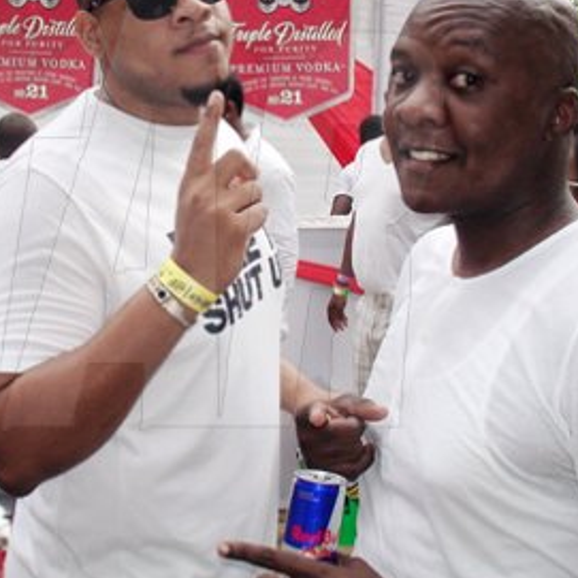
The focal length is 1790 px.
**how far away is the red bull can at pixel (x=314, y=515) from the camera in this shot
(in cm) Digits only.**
223.6

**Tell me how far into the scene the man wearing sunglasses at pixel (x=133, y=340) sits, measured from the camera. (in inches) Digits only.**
85.3

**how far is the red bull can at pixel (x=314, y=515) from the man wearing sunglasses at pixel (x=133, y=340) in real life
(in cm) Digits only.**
32.3

